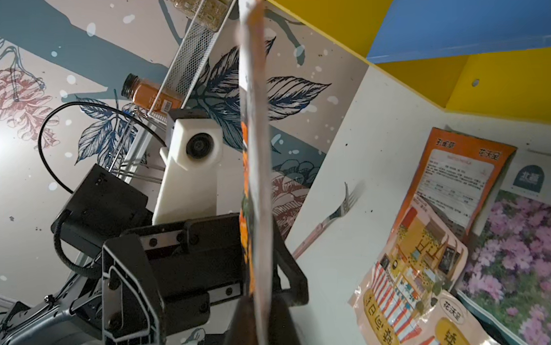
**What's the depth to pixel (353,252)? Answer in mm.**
542 mm

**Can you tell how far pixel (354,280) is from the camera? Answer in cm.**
51.6 cm

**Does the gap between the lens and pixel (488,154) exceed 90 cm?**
no

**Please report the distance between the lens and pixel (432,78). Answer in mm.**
439 mm

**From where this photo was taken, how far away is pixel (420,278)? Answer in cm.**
40.9 cm

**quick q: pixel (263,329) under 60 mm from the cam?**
no

